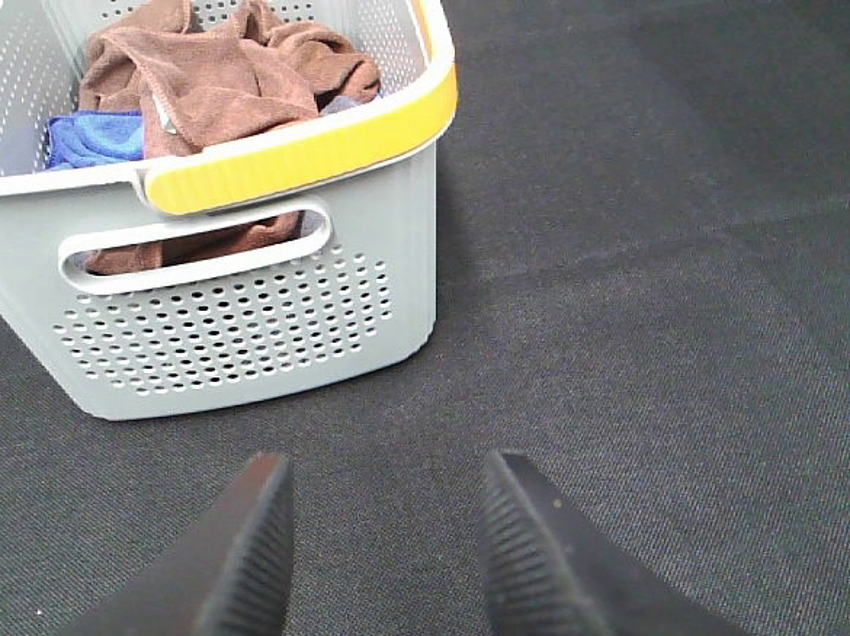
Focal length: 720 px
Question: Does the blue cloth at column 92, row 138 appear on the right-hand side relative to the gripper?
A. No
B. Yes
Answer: A. No

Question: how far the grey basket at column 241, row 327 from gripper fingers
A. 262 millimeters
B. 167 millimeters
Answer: A. 262 millimeters

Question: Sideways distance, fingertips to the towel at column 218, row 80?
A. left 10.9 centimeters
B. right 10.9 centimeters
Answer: A. left 10.9 centimeters

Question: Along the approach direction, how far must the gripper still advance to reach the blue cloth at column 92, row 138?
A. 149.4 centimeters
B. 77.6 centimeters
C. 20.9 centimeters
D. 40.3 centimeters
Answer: D. 40.3 centimeters

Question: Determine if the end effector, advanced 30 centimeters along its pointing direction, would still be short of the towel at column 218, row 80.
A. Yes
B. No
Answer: A. Yes

